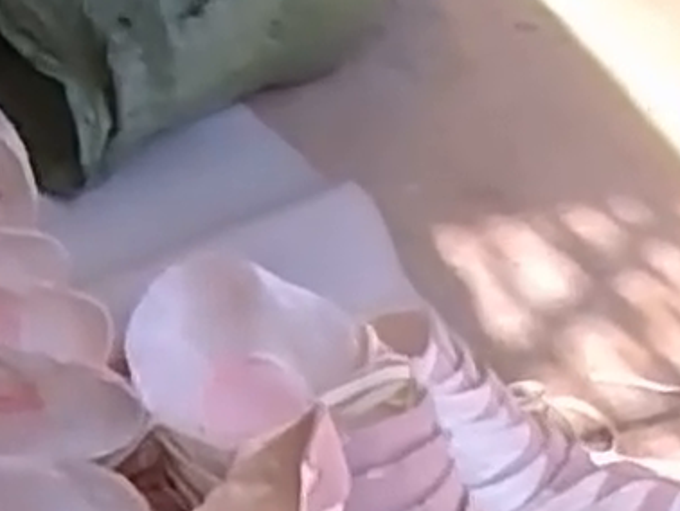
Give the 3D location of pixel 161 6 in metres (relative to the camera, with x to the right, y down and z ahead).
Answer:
(-0.166, -0.231, 1.232)

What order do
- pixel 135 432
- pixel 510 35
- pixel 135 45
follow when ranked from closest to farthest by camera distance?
pixel 135 432 → pixel 135 45 → pixel 510 35

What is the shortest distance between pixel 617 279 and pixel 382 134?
0.319 m

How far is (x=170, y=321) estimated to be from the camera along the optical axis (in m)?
0.851

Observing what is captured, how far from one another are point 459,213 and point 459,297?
15.5 cm

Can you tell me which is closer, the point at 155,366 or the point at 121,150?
the point at 155,366

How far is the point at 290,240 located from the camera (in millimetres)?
1221

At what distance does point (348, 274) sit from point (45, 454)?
1.514ft

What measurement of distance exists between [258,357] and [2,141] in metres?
0.440

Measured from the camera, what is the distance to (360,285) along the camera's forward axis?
3.879ft

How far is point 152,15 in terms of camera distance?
123.4cm

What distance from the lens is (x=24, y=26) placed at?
1304mm

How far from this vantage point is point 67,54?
1287 millimetres

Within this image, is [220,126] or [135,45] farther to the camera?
[220,126]

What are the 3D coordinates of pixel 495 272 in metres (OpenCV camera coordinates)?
(0.148, 0.016, 1.246)

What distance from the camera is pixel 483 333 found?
1192 millimetres

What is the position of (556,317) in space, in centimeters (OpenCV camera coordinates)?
(20.1, 5.8, 121.3)

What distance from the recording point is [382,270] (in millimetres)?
1198

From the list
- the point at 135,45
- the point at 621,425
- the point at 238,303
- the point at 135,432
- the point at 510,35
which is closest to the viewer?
the point at 135,432

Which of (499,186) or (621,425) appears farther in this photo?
(499,186)

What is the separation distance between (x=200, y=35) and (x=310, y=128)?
228mm

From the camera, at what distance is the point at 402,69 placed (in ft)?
5.025

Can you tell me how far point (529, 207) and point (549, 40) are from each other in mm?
334
